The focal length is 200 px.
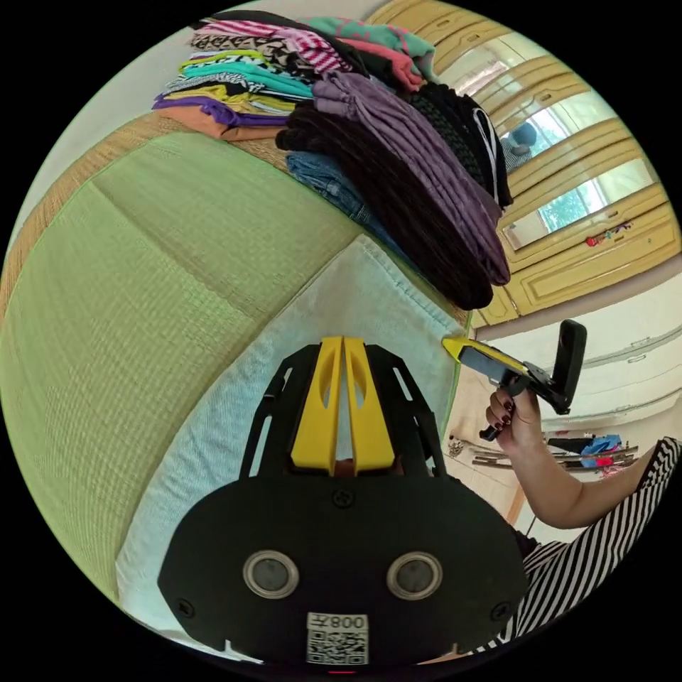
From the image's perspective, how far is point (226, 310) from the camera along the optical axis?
21.5cm

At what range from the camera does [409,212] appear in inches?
10.56

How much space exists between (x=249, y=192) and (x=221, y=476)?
417mm

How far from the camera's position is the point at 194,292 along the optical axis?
199mm

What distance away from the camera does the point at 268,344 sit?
0.226 metres

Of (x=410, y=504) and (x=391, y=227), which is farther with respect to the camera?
(x=391, y=227)

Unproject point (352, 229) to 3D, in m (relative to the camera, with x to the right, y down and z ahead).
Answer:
(0.013, -0.216, 0.325)

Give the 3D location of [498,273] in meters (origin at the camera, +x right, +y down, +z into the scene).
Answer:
(0.308, -0.152, 0.314)

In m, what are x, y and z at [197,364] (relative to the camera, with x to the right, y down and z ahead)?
(-0.170, 0.018, 0.193)

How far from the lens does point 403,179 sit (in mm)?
233

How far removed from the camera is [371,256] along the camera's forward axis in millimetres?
309

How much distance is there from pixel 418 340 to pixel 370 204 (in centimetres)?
24.2

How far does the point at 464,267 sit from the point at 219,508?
0.419m

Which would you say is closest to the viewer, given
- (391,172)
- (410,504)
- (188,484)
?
(410,504)

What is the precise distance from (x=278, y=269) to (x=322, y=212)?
15.1 centimetres

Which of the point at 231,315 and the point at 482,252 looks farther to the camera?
the point at 482,252

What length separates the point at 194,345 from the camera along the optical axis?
194mm

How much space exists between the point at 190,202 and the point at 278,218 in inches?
5.97

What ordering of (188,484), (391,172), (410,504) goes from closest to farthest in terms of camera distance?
(410,504) → (188,484) → (391,172)

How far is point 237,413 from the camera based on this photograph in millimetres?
201

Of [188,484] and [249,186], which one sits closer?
[188,484]

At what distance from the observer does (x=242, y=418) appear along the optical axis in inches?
7.99

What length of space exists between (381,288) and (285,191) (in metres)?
0.247
